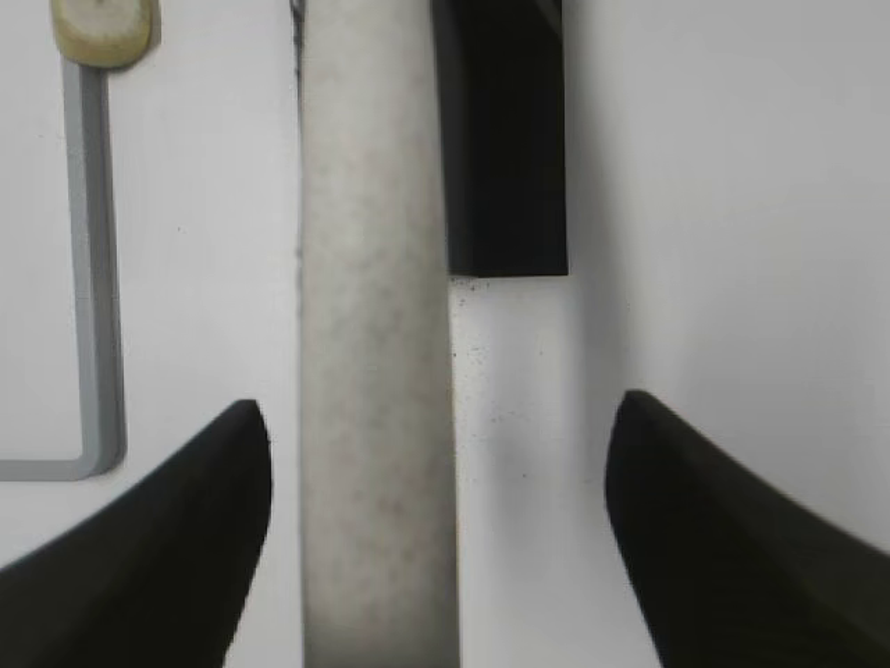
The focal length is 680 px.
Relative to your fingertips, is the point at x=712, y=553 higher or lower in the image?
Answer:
In the image, the point at x=712, y=553 appears lower than the fingertips.
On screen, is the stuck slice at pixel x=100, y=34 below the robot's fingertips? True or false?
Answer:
False.
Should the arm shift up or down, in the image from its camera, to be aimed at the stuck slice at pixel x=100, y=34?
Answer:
The answer is up.
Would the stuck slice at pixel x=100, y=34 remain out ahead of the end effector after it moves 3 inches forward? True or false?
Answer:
true
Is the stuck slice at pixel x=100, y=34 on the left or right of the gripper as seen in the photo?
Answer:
Left, judging by the image.
